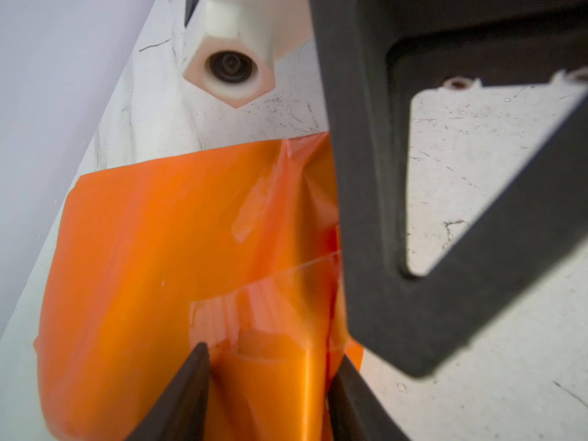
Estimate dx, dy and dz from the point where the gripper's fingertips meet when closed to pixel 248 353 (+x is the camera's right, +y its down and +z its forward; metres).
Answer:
(-0.005, -0.009, -0.015)

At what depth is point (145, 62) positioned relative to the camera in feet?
1.202

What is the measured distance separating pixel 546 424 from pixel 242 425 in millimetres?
136

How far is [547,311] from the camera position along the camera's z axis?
0.437ft

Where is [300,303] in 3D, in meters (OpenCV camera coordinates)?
(0.002, 0.023, 0.075)

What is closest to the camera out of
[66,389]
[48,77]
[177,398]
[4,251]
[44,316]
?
[177,398]

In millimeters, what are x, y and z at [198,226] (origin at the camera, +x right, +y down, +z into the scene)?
(-46, 3, 115)

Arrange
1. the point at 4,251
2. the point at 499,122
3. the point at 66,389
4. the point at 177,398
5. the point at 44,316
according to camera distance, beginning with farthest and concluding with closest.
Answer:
the point at 4,251, the point at 499,122, the point at 44,316, the point at 66,389, the point at 177,398

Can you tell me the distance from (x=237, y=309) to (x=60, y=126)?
0.412 meters

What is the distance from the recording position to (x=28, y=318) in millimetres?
247

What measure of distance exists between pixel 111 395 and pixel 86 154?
0.364m

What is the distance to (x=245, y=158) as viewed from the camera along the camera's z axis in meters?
0.121

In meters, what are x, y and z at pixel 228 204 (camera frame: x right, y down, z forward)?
(-0.032, -0.007, 0.116)

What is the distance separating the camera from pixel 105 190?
147 millimetres

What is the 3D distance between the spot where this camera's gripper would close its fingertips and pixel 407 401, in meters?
0.088

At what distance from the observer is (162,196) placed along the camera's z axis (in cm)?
12.5

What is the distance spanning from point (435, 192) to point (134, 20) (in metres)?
0.548

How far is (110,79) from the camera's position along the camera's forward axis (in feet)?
1.228

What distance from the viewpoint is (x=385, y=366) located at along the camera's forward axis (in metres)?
0.143

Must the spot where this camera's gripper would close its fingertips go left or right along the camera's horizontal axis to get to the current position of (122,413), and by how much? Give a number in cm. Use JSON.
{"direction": "left", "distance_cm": 5.6}

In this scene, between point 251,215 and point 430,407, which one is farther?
point 430,407

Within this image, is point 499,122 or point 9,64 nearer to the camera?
point 499,122

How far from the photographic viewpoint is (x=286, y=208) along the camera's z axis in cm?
9.3

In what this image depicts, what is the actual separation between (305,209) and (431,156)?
0.428ft

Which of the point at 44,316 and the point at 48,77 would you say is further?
the point at 48,77

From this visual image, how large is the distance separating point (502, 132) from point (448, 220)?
6.4cm

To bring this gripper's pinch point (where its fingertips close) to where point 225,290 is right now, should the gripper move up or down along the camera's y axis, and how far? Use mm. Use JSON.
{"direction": "up", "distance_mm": 23}
